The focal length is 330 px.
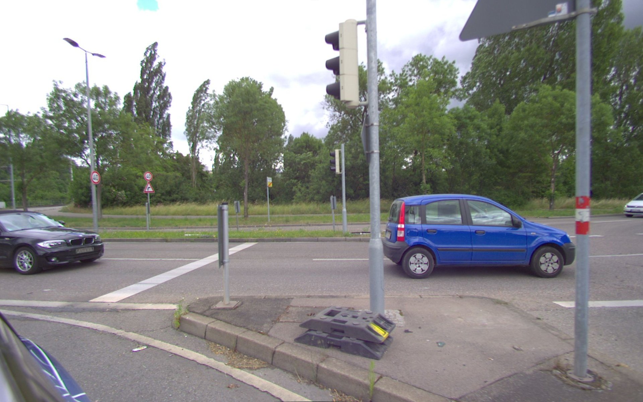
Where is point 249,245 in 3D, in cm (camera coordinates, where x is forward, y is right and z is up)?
(1202, -241, -158)

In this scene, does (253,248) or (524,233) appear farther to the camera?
(253,248)

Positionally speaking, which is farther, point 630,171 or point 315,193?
point 630,171

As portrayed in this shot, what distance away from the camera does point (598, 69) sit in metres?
2.24

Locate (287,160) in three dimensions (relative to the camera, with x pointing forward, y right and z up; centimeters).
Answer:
(4596, -401, 526)

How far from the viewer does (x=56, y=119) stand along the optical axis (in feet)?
71.3

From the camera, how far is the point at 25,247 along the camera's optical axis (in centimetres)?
737

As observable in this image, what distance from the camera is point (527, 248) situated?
6137 mm

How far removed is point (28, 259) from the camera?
24.1 feet

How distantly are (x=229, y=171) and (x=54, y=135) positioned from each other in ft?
97.6

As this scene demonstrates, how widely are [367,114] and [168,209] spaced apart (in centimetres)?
3302

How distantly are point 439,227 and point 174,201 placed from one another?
39535 mm

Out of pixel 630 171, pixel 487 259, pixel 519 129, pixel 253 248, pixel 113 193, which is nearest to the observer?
pixel 487 259

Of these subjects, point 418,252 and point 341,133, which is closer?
point 418,252

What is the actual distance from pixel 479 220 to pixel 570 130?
24.8m

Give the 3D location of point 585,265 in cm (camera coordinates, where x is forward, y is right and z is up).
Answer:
(706, 570, -134)

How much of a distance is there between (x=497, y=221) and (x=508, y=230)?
229 millimetres

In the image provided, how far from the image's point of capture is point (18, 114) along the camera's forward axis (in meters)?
28.4

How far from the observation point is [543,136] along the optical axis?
23.9m

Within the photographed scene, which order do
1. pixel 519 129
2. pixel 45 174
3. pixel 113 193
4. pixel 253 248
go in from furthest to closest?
pixel 113 193 > pixel 45 174 > pixel 519 129 > pixel 253 248

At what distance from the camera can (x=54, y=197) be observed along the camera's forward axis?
7255 centimetres

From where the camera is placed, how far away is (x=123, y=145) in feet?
85.6

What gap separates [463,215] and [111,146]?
982 inches
